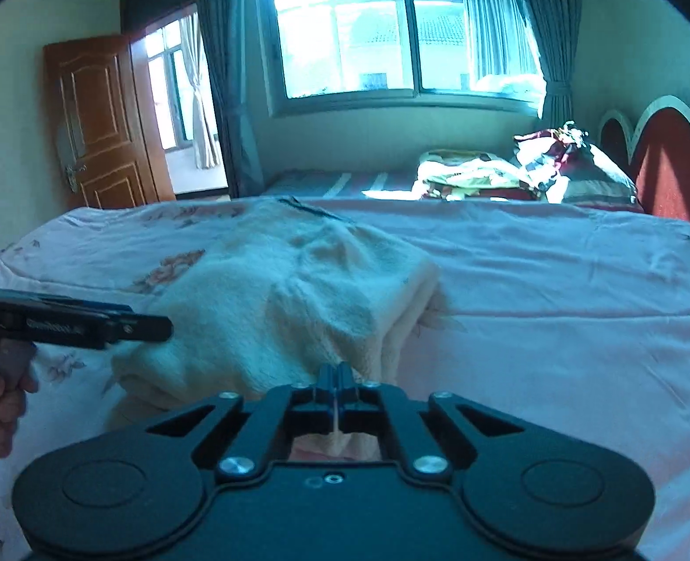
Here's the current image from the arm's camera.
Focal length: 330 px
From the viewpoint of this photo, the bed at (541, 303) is 26.3 centimetres away.
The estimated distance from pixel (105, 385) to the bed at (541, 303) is 39.1 centimetres.
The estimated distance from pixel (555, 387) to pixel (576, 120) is 196.1 centimetres.
